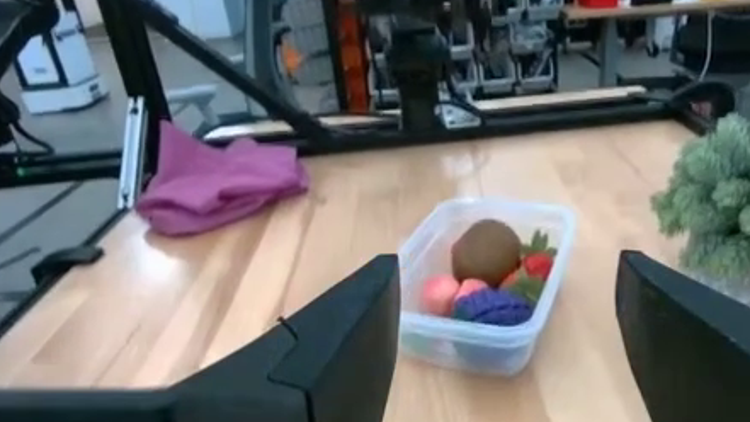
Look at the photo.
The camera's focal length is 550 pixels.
end effector tip to the brown kiwi distance: 32.5cm
